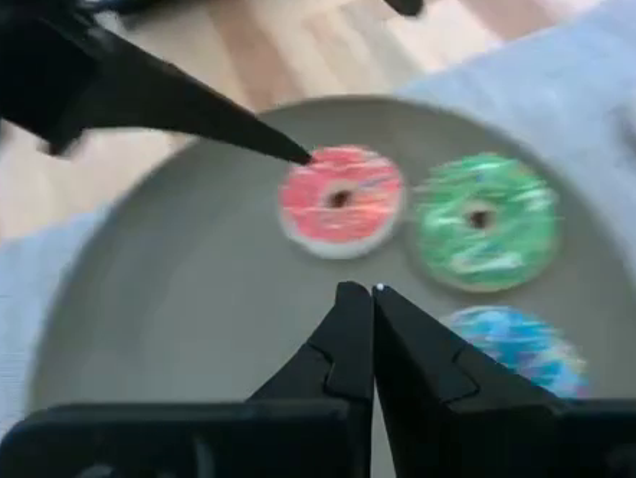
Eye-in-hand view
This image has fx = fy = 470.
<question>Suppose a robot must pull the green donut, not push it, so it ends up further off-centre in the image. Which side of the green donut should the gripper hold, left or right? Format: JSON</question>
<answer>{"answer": "right"}</answer>
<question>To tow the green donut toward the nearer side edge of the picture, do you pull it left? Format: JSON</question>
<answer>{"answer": "no"}</answer>
